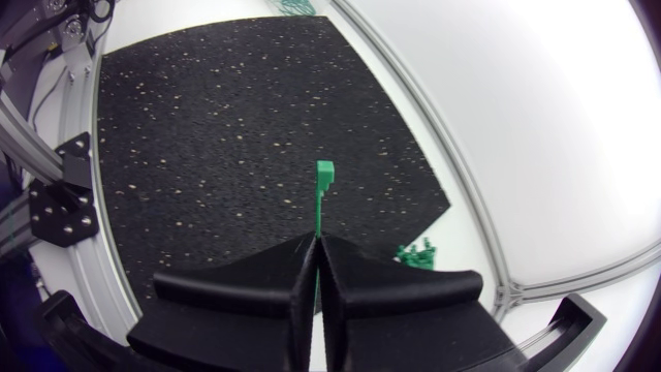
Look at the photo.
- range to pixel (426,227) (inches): 16.5
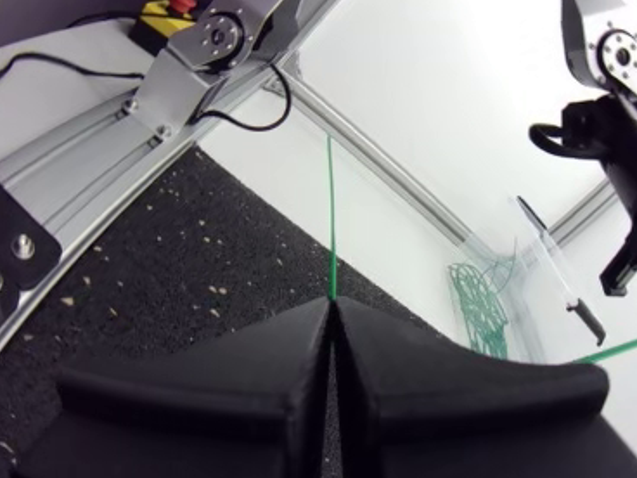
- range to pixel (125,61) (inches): 16.3
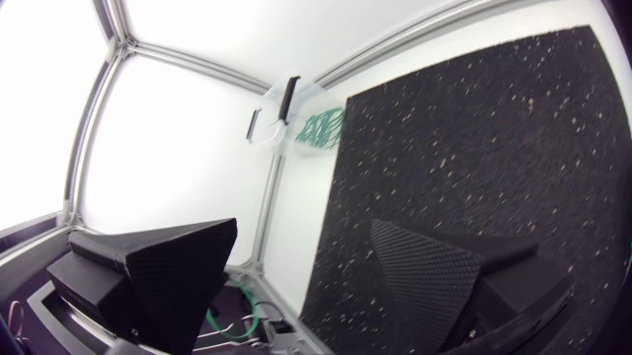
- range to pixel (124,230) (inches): 23.6
